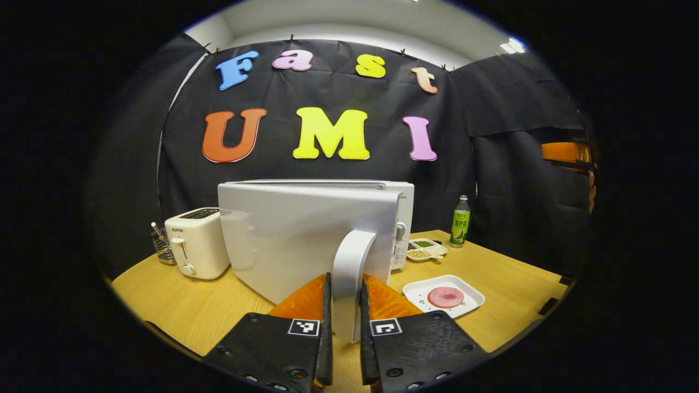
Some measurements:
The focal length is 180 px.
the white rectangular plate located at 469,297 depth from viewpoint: 23.6 cm
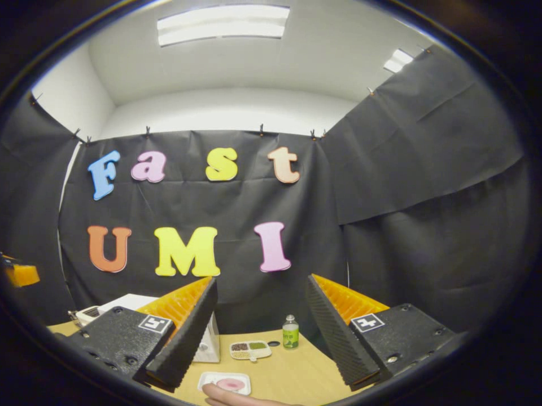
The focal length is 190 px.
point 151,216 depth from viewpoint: 82.8 cm
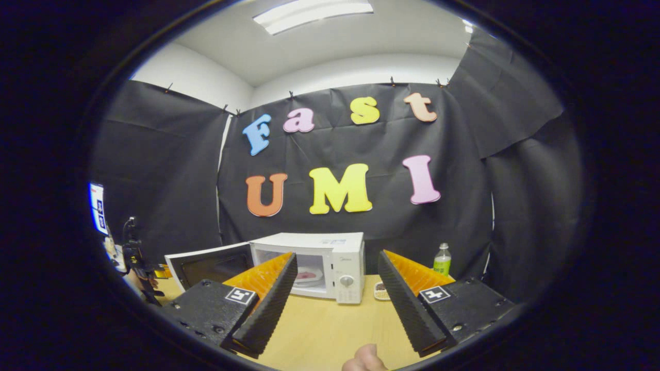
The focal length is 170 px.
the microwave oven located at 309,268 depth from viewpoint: 57.3 cm
